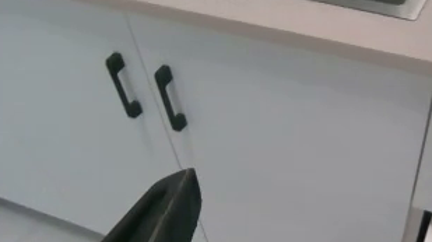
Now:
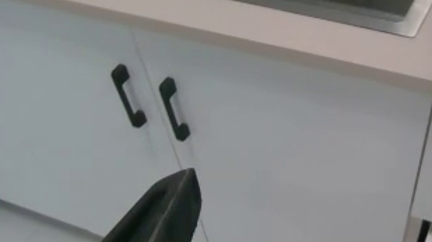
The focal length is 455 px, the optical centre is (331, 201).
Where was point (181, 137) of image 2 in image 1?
[177, 128]
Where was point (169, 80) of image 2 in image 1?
[165, 68]
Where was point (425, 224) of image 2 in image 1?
[427, 215]
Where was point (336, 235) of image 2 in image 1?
[335, 228]
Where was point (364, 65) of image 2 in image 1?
[364, 46]
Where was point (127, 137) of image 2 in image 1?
[123, 129]
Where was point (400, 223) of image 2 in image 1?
[401, 214]
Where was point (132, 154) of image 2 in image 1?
[127, 146]
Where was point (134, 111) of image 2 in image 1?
[130, 101]
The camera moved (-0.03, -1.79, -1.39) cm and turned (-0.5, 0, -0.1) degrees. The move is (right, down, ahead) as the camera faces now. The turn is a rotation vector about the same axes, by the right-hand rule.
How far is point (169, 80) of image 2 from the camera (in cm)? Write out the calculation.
In image 1: (165, 68)
Lens distortion: small
Corrected for the turn = (165, 68) rotated by (0.5, 0, 0.1) degrees = (165, 63)
Shift in y = 63 − 80 = -17 px
Pixels from centre = 63 − 201 = -138 px
Depth = (focal length × move down − pixels from centre × move ahead) / shift = (455 × (-1.79) − (-138) × (-1.39)) / (-17) = (-814.45 − 191.82) / (-17) = -1006.27 / (-17) = 59.2 cm
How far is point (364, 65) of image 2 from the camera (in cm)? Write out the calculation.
In image 1: (364, 46)
Lens distortion: small
Corrected for the turn = (364, 46) rotated by (0.5, 0, 0.1) degrees = (364, 42)
Shift in y = 42 − 65 = -23 px
Pixels from centre = 42 − 201 = -159 px
Depth = (focal length × move down − pixels from centre × move ahead) / shift = (455 × (-1.79) − (-159) × (-1.39)) / (-23) = (-814.45 − 221.01) / (-23) = -1035.46 / (-23) = 45.0 cm
